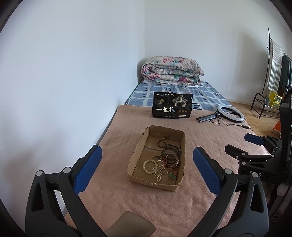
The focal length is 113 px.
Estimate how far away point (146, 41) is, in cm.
142.5
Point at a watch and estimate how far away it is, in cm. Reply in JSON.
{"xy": [172, 162], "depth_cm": 40.0}
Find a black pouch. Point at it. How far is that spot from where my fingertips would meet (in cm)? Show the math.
Where the fingertips would meet: pixel (146, 144), depth ≈ 13.1 cm
Black pouch: pixel (172, 104), depth ≈ 63.4 cm
Forward = object depth - fingertip depth = 63.4 - 13.1 = 50.3 cm
Right of the fingertips ≈ 15.0 cm
Down from the fingertips ≈ -9.5 cm
Total distance = √(forward² + right² + down²) = √(50.3² + 15.0² + (-9.5)²) = 53.3 cm
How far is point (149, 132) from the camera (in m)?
0.521
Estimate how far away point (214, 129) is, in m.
0.565
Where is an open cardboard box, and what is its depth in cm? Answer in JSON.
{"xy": [135, 158], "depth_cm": 38.3}
